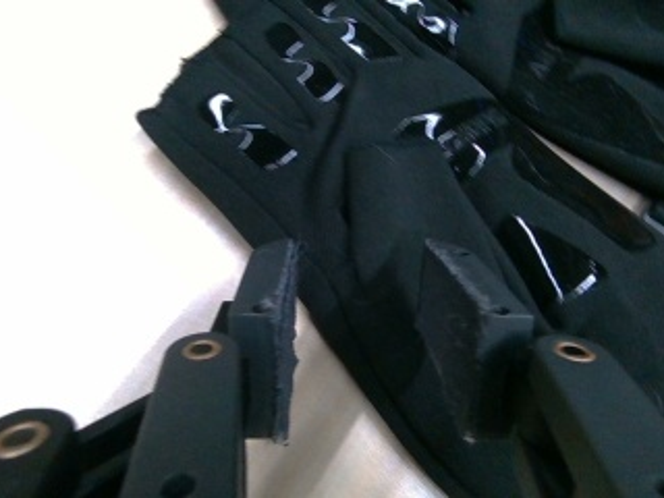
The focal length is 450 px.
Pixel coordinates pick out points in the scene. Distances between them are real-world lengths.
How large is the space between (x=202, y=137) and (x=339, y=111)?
0.155 ft

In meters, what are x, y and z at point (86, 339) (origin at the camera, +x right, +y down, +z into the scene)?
(-0.071, 0.026, 0.128)

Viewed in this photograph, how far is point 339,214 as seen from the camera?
131 millimetres

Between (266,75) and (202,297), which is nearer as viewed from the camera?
(202,297)

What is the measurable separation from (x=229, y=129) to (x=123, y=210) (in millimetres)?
44

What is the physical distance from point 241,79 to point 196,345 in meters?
0.112

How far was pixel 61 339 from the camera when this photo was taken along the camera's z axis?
127 millimetres

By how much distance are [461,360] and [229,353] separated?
0.132 feet

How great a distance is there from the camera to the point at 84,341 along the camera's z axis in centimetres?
12.8

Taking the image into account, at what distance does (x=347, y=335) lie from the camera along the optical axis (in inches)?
4.36

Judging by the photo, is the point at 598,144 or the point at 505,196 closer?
the point at 505,196

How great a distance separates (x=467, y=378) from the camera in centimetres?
7.7

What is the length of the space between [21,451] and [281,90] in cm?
13.0

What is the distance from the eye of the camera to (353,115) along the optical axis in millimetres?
151

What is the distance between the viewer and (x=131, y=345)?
0.423 feet

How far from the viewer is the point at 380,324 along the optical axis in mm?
112

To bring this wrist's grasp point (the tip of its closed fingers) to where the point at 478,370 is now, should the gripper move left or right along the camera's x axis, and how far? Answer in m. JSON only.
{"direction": "right", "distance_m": 0.017}

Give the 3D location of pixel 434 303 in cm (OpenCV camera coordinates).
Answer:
(2.1, 1.1, 9.1)

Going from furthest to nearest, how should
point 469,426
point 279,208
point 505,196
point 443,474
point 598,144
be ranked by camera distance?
point 598,144
point 505,196
point 279,208
point 443,474
point 469,426

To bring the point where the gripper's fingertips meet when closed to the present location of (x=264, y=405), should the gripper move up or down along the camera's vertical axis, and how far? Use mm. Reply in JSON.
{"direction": "down", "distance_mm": 18}

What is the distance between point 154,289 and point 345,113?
0.084 metres

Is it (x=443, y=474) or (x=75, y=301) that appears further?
(x=75, y=301)

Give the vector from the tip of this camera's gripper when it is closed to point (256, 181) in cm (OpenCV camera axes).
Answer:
(-2.8, -2.7, 1.6)

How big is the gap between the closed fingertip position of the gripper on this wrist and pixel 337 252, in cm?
1.3

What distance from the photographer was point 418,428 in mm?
101

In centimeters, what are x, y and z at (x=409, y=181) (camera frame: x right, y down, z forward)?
(2.4, -2.1, 13.9)

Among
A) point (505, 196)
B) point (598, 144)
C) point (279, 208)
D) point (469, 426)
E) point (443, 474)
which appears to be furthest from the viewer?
point (598, 144)
